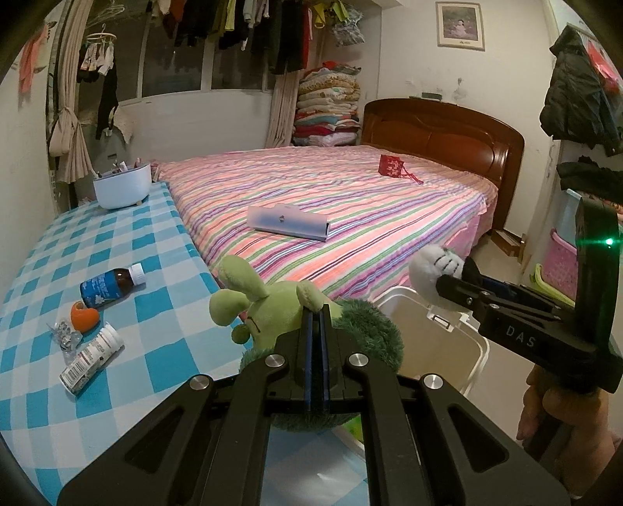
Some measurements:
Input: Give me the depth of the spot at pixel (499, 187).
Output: Roughly 143.7 cm.
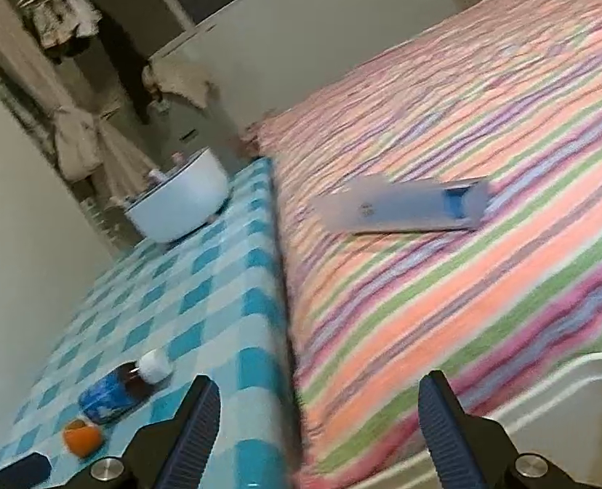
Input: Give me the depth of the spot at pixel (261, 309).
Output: Roughly 45.9 cm.
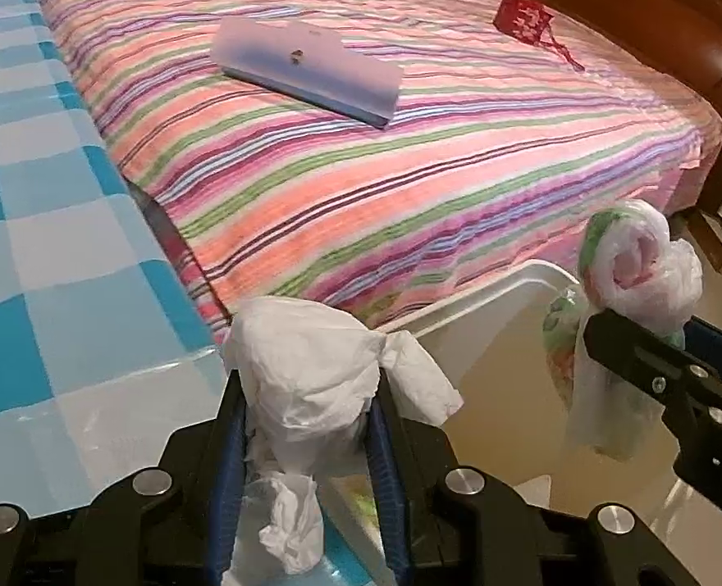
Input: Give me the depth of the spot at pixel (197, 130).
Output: Roughly 32.5 cm.
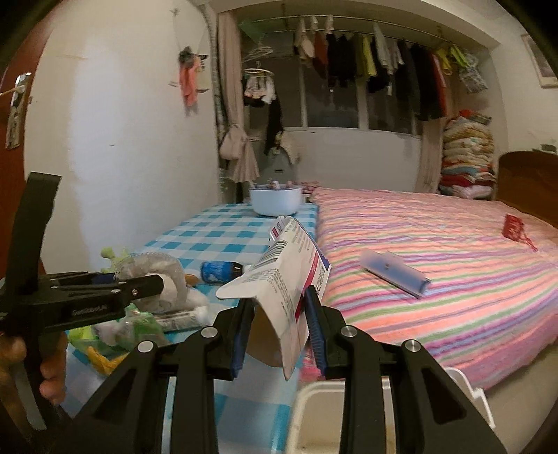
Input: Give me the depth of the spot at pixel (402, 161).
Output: Roughly 239.2 cm.
